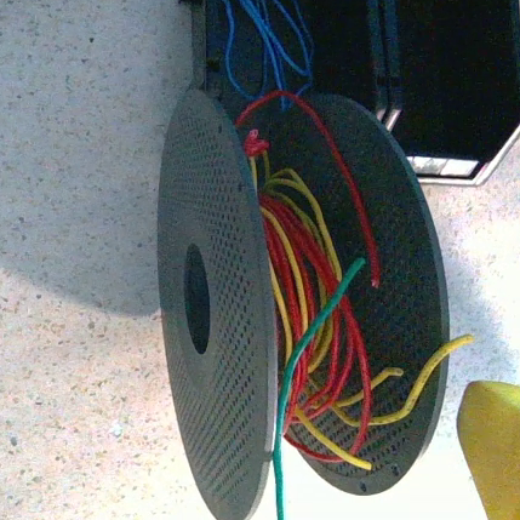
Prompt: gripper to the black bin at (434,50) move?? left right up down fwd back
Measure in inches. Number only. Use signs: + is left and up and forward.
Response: -7.2, 1.1, 14.8

